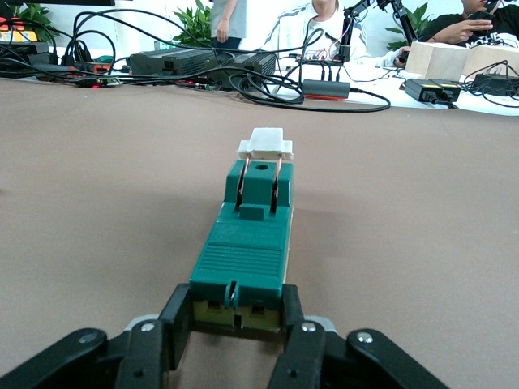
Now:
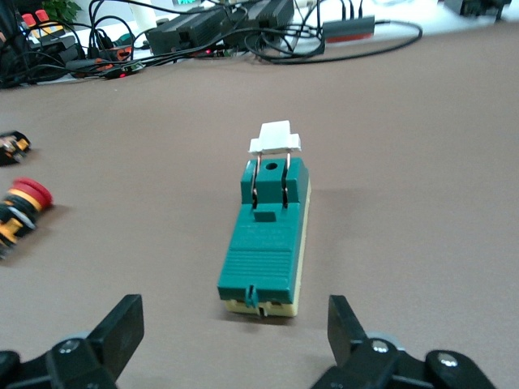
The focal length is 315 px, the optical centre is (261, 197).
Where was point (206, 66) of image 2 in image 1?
[186, 94]
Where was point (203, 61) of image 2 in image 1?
[183, 90]
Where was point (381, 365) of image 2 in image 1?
on the gripper
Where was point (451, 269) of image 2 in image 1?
[444, 296]
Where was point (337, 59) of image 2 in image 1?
[316, 110]
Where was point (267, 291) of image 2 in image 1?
[252, 289]
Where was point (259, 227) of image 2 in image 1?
[243, 224]
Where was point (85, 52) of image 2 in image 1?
[58, 61]
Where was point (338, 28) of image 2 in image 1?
[317, 87]
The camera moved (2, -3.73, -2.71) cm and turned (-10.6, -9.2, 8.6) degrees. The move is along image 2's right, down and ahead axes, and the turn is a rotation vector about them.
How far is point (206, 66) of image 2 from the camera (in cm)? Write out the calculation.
Same point in image 1: (186, 94)
Lens distortion: small
Corrected for the turn = (186, 94) rotated by (10.6, 9.2, -8.6) degrees = (215, 39)
Parallax in y = 39 - 66 = -27 px
Pixels from centre = 39 - 197 = -158 px
Depth = (focal length * move down - pixels from centre * move ahead) / parallax = (315 * (-3.73) - (-158) * (-2.71)) / (-27) = (-1174.95 - 428.18) / (-27) = -1603.13 / (-27) = 59.4 cm
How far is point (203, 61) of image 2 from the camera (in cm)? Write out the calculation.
Same point in image 1: (183, 90)
Lens distortion: small
Corrected for the turn = (183, 90) rotated by (10.6, 9.2, -8.6) degrees = (211, 35)
Parallax in y = 35 - 61 = -26 px
Pixels from centre = 35 - 197 = -162 px
Depth = (focal length * move down - pixels from centre * move ahead) / parallax = (315 * (-3.73) - (-162) * (-2.71)) / (-26) = (-1174.95 - 439.02) / (-26) = -1613.97 / (-26) = 62.1 cm
